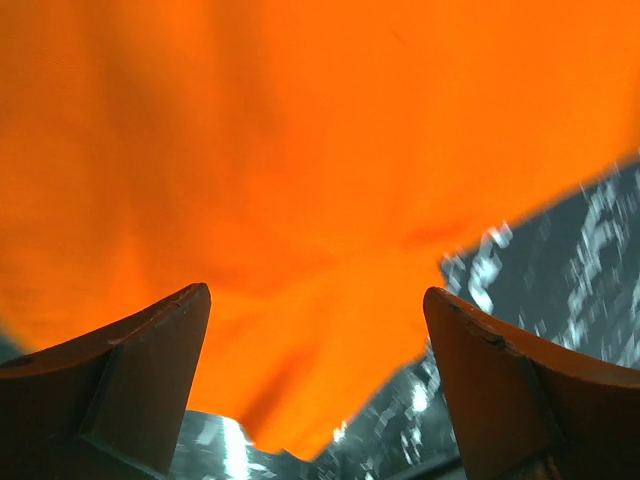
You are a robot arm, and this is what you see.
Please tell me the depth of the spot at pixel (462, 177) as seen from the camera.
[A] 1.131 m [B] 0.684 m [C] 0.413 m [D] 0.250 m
D
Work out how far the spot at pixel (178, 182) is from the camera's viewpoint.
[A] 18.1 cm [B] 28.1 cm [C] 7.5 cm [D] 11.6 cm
A
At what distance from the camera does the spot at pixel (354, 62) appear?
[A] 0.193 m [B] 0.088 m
A
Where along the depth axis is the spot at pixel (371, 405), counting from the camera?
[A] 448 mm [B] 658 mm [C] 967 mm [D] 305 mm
D
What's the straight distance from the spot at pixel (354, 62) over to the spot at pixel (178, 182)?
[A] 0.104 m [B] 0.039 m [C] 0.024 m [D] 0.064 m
A
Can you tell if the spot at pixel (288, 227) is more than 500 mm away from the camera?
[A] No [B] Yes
A
